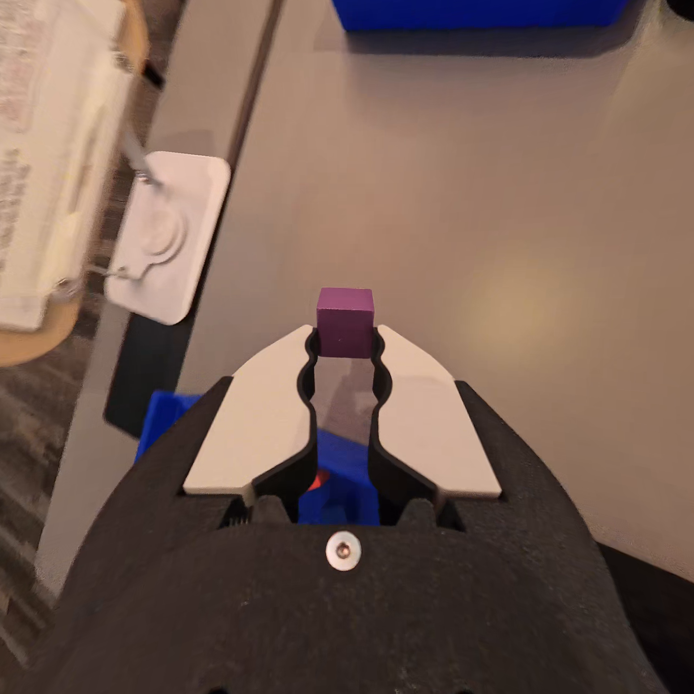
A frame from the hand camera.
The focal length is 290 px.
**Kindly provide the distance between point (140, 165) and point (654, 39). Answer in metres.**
I'd say 0.529 m.

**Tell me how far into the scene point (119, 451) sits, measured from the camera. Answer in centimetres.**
About 40.6 cm.

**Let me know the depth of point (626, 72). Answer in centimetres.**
The camera is 24.2 cm from point (626, 72).

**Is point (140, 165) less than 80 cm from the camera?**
Yes.

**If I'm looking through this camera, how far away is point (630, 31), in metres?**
It's 0.243 m away.

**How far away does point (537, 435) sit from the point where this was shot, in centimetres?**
24.6 cm, roughly.

